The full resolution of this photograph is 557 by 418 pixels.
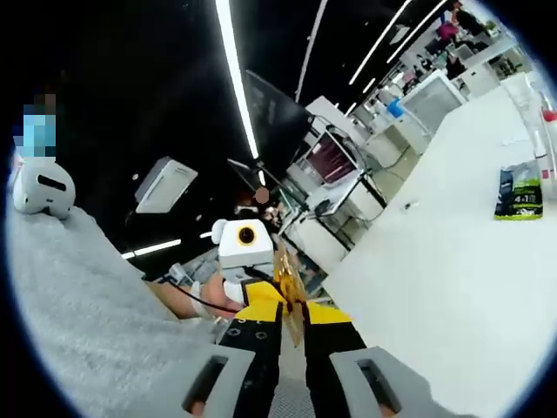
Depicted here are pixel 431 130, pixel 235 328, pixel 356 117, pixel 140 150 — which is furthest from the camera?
pixel 356 117

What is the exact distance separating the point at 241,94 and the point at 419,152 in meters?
2.868

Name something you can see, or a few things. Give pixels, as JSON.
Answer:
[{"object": "bottles", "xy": [540, 113]}, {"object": "sleeve", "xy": [87, 331]}, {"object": "sachet", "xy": [518, 192]}, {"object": "crinkled packet", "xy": [287, 279]}]

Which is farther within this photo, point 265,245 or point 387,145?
point 387,145

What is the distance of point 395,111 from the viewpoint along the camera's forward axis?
7.190 feet

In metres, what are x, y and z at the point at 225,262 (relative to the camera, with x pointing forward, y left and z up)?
(0.224, 0.084, -0.057)

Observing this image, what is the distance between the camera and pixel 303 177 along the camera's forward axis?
4901 mm

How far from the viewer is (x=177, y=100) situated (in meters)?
1.565

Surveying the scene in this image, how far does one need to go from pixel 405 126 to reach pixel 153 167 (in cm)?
375.9

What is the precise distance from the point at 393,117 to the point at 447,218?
3001 millimetres

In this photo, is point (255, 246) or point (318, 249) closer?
point (255, 246)

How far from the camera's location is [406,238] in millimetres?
382

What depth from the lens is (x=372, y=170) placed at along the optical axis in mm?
4077

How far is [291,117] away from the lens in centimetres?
66.4

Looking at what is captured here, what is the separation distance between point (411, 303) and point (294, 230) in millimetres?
1715

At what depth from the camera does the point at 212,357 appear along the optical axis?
0.047 meters

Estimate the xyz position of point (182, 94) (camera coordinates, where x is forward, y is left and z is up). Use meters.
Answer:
(1.552, 1.301, 1.490)

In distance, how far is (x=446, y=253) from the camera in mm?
238
